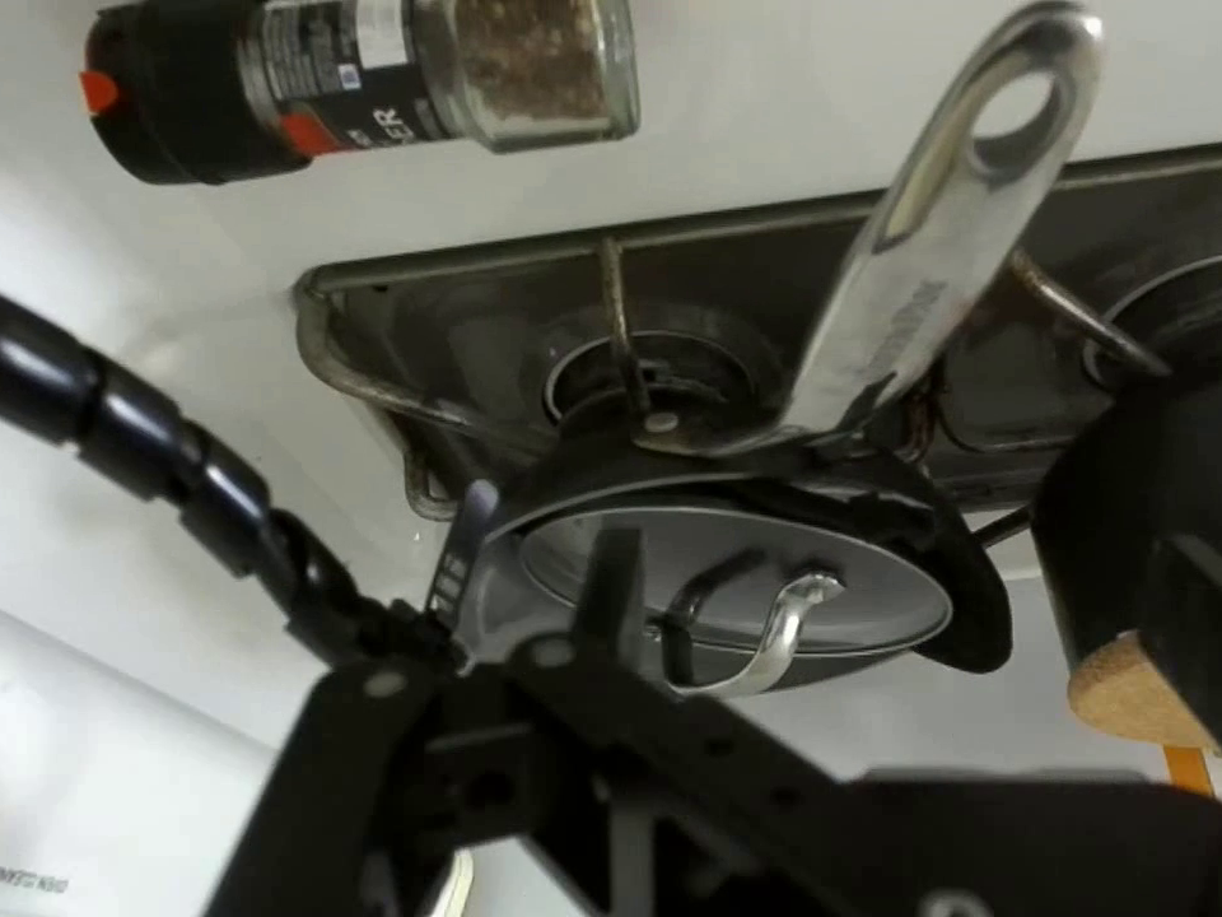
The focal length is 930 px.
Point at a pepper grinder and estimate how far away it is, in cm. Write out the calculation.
Pixel: (359, 84)
Edge pixels: (83, 92), (638, 92)
Apparent span = 638 - 83 = 555 px
Real span ≈ 12.3 cm
Depth = focal length · real span / apparent span = 930 · 12.3 / 555 = 20.6 cm
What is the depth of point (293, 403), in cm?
35.1
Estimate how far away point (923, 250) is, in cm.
15.5
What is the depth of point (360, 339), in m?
0.320
